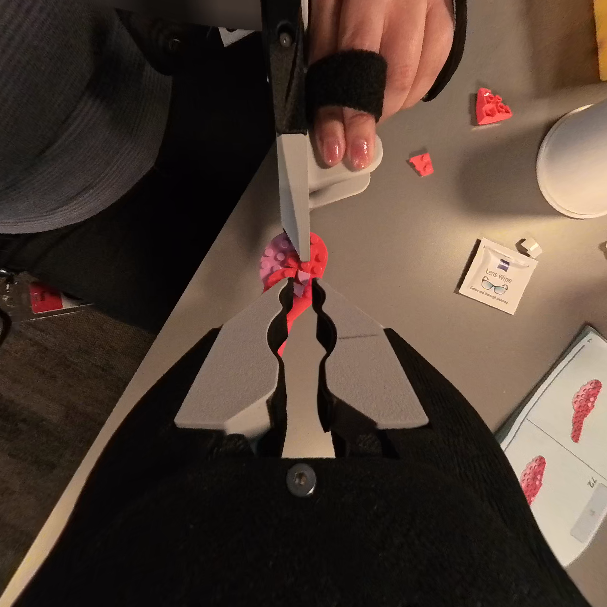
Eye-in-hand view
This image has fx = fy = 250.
Who's farther from the camera here, the point at (498, 84) or the point at (379, 7)? Reply in plain English. Answer: The point at (498, 84) is the more distant one.
From where this photo was taken, how far away is the point at (458, 417)? Roughly is fine. Reply in plain English. Answer: I'd estimate 7 centimeters.
The point at (136, 121) is how far from the camera? Roughly is fine. Reply in plain English. Answer: About 24 centimeters.
